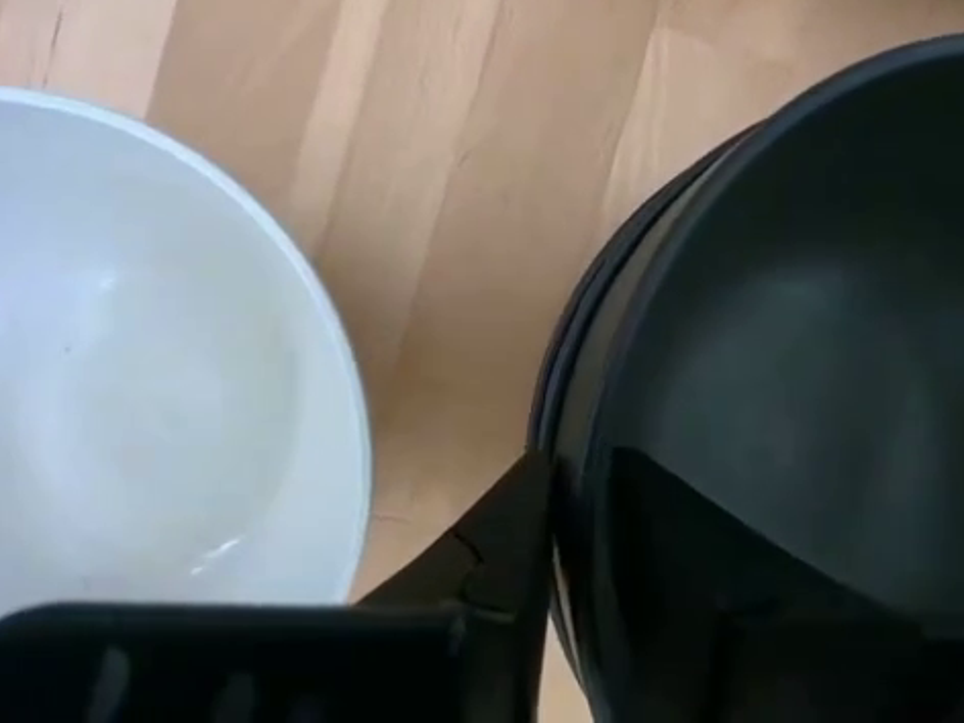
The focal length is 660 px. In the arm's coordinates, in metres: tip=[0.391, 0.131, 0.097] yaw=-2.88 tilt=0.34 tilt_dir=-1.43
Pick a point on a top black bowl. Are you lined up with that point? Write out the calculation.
Top black bowl: pixel (883, 356)
Spot straight below the gripper: (582, 478)
Offset right in the image ≈ 0.074 m
Offset up in the image ≈ 0.020 m
Image right, in the arm's axes = (cos(yaw), sin(yaw)) = (cos(-2.88), sin(-2.88)) = (-0.966, -0.259)
Image up, in the arm's axes = (-sin(yaw), cos(yaw)) = (0.259, -0.966)
Move = offset right × image right + offset up × image up = 0.074 × (-0.966, -0.259) + 0.020 × (0.259, -0.966) = (-0.066, -0.038) m
Goal = tip + move = (0.391, 0.131) + (-0.066, -0.038) = (0.325, 0.093) m
Distance to move = √((-0.066)² + (-0.038)²) = 0.076 m
Lined up (within 0.02 m)? 0.076 ≥ 0.02, so no
